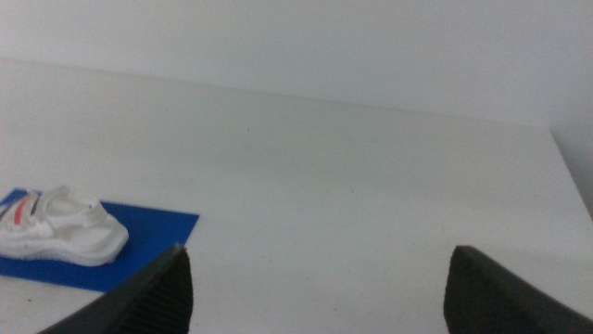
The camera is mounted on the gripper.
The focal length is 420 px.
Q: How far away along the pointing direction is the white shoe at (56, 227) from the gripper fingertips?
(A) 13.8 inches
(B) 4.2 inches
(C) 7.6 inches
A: (C) 7.6 inches
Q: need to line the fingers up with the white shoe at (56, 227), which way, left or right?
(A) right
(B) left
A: (B) left
